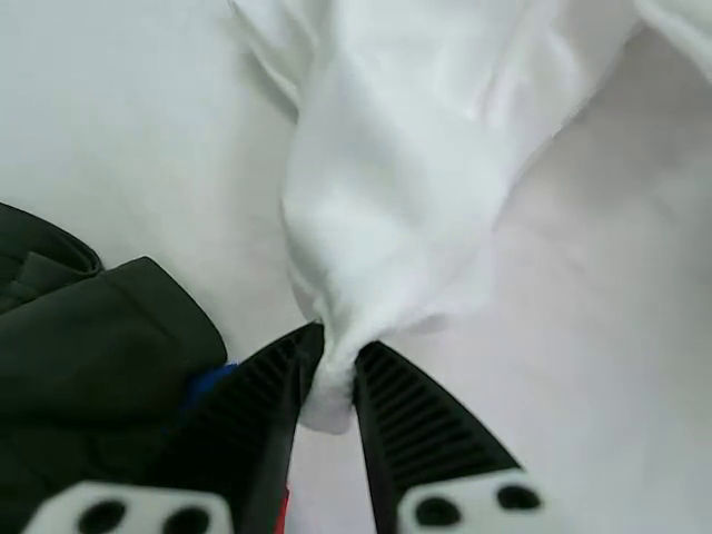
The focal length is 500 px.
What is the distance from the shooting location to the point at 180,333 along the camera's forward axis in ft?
0.660

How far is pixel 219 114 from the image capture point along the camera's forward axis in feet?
0.692

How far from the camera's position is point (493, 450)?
0.286 ft

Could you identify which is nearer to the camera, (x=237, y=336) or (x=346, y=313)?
(x=346, y=313)

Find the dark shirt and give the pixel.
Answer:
(90, 356)

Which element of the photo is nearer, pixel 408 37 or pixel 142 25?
pixel 408 37

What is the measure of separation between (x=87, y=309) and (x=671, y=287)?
0.215 m

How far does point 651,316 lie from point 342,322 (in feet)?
0.375

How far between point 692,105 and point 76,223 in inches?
9.86

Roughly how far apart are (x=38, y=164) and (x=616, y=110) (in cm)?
24.5

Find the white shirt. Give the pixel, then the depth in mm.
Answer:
(389, 200), 145 mm

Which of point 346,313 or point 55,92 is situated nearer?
point 346,313

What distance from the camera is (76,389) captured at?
190 millimetres

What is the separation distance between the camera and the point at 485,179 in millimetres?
159

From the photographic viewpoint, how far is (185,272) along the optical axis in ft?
0.713

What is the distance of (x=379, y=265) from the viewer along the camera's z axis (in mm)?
138

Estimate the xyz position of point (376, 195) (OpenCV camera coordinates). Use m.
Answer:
(0.006, -0.021, 0.146)

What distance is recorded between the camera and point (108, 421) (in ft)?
0.644

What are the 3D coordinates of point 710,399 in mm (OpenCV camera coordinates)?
(121, 46, 171)
